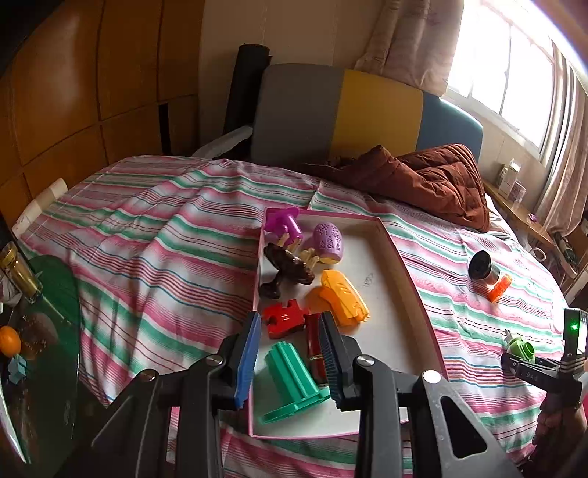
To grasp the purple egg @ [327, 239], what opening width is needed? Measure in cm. roughly 4.1 centimetres
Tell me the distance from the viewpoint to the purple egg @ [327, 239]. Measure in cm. roughly 29.9 centimetres
